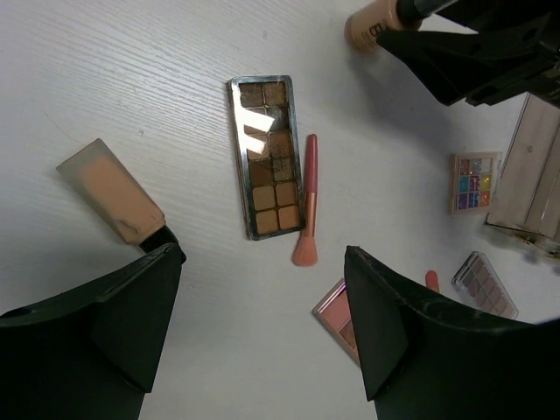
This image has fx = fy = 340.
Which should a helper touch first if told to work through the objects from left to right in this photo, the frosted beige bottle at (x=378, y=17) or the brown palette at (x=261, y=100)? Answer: The brown palette.
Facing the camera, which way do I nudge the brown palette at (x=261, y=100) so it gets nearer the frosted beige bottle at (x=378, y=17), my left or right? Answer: Left.
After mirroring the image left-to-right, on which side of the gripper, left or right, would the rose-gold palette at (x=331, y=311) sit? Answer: Left.
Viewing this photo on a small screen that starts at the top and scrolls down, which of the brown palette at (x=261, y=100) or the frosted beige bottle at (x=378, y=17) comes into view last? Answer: The brown palette.
